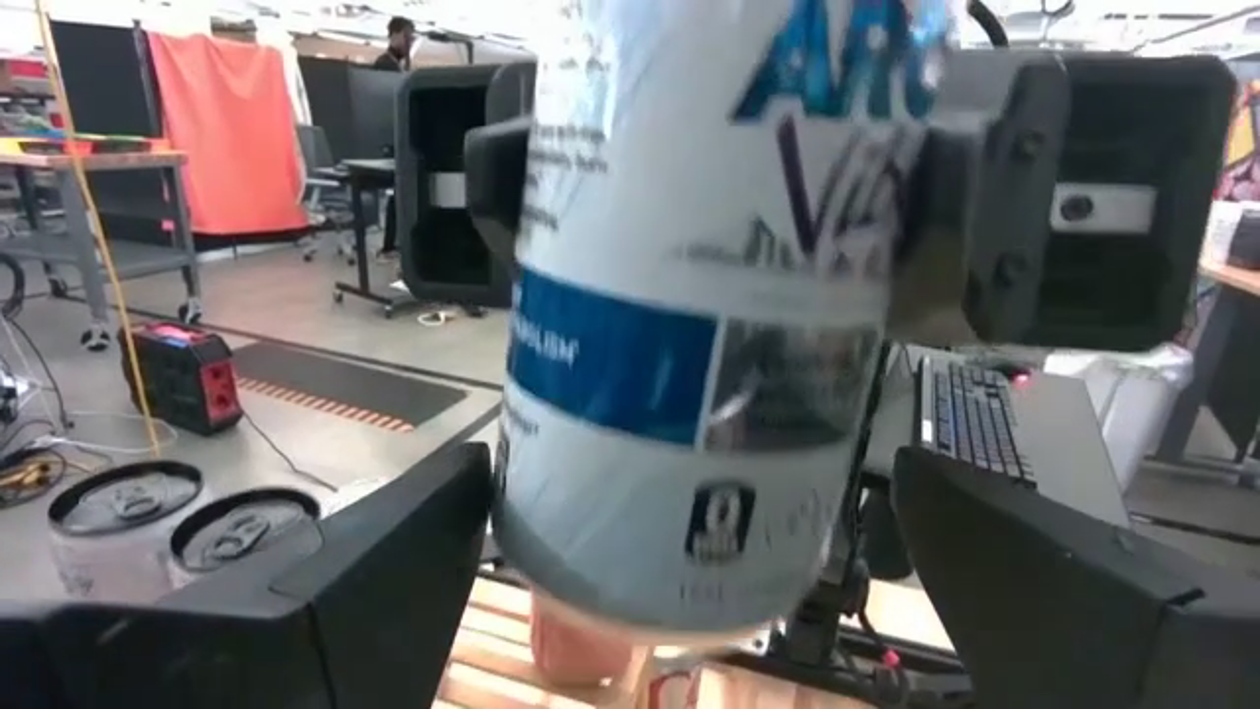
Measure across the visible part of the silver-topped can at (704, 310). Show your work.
True size: about 5.1 cm
Endpoints: (517, 290), (881, 330)
Size in pixels = sqrt((881 - 517)^2 + (330 - 290)^2) = 366 px
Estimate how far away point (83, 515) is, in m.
0.26
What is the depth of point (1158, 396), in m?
2.37
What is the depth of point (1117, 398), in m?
2.42
